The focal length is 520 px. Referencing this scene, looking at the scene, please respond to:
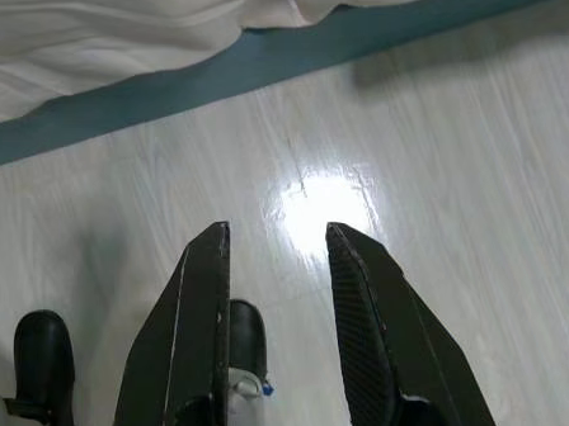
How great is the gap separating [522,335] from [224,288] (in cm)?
67.7

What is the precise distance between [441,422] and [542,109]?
723 mm

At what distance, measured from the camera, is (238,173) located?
652mm

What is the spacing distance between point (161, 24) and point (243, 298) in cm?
37.5

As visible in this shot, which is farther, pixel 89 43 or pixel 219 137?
pixel 219 137

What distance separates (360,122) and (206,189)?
0.219 meters

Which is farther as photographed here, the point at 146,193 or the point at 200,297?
the point at 146,193

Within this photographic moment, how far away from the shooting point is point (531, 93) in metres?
0.696

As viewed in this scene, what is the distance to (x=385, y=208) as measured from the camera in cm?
66.5

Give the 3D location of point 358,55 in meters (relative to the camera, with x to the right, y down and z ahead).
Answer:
(0.097, -0.208, 0.662)

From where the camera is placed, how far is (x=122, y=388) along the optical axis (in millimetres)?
72

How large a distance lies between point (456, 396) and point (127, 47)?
375mm

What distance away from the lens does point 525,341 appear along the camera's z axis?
0.676m

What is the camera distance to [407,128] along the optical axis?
67.3cm

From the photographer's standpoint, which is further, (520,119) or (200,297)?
(520,119)

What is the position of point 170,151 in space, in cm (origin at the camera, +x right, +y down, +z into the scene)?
(-14.9, -8.1, 64.8)

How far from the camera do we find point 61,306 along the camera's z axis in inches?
24.81

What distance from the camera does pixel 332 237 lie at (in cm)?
10.4

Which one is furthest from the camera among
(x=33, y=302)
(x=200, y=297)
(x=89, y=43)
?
(x=33, y=302)

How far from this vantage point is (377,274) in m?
0.090

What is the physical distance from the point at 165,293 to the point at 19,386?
0.642 m

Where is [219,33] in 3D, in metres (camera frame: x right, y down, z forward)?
(-0.055, -0.151, 0.412)

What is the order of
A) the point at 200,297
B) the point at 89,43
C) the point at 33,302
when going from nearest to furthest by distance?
the point at 200,297, the point at 89,43, the point at 33,302
